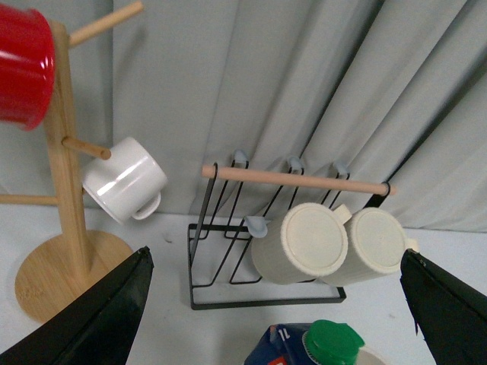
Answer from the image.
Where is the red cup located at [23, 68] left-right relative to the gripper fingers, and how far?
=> 127 millimetres left
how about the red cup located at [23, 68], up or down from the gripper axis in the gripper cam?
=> Up
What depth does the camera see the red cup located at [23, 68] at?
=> 162 millimetres
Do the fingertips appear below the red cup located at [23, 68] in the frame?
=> Yes
